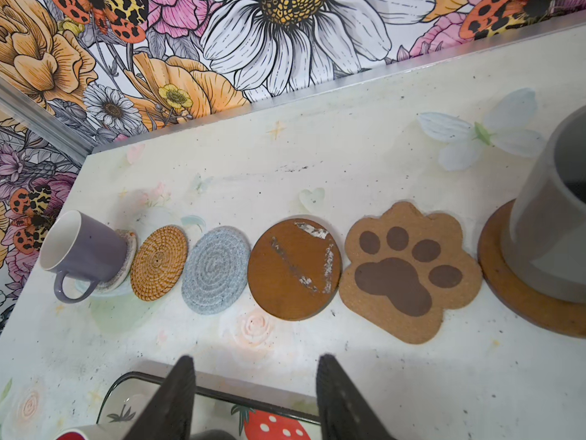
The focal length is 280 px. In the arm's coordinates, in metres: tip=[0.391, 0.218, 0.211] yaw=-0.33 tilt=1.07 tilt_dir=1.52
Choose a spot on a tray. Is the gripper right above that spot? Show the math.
Tray: pixel (140, 375)
Going straight down, the gripper lands at: (354, 381)
Gap right in the picture ≈ -0.241 m
Gap up in the picture ≈ 0.010 m
Picture right, in the arm's axes = (cos(yaw), sin(yaw)) = (cos(-0.33), sin(-0.33)) = (0.946, -0.324)
Picture up, in the arm's axes = (-sin(yaw), cos(yaw)) = (0.324, 0.946)
Move = gap right × picture right + gap up × picture up = -0.241 × (0.946, -0.324) + 0.010 × (0.324, 0.946) = (-0.225, 0.088) m
New position = tip + move = (0.391, 0.218) + (-0.225, 0.088) = (0.166, 0.306) m
Length of the move = √((-0.225)² + 0.088²) = 0.242 m
Lined up (within 0.02 m)? 0.242 ≥ 0.02, so no
